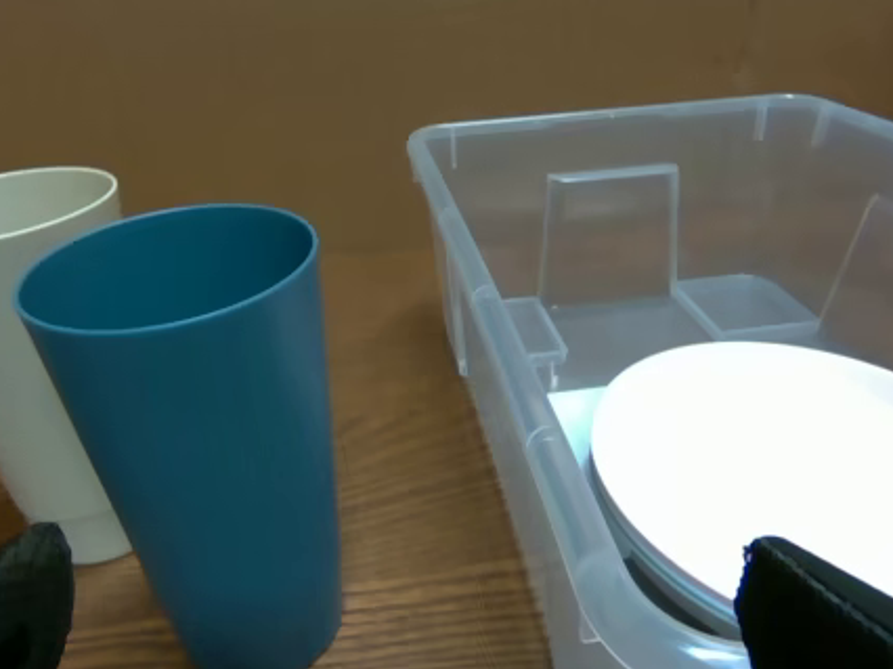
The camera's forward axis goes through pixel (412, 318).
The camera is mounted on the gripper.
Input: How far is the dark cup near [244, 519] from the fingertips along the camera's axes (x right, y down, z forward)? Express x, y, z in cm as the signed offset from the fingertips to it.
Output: (-5.1, 2.8, 11.6)
